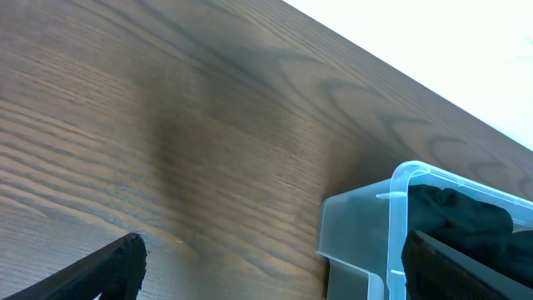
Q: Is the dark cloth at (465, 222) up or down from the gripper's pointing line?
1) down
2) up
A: 1
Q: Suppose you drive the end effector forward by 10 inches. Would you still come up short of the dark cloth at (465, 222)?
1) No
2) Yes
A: 1
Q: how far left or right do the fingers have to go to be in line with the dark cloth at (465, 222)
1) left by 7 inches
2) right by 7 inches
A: 2
